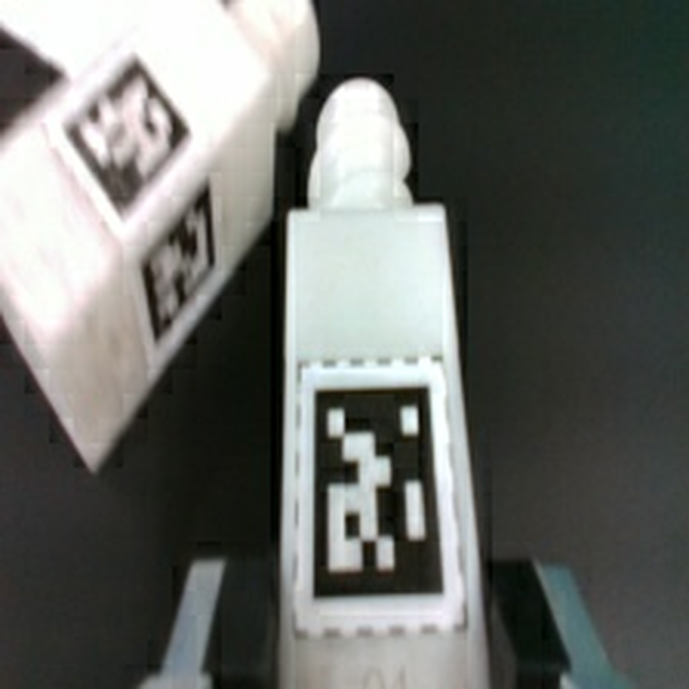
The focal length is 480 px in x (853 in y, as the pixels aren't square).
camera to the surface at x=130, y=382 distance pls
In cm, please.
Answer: 11.6 centimetres
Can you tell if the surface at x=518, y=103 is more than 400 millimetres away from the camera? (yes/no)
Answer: no
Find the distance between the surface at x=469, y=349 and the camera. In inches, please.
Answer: 5.7 inches
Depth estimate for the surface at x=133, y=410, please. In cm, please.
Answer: 12.1 centimetres
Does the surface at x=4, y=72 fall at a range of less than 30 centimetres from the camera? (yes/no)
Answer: yes
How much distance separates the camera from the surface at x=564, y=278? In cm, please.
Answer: 16.0 centimetres
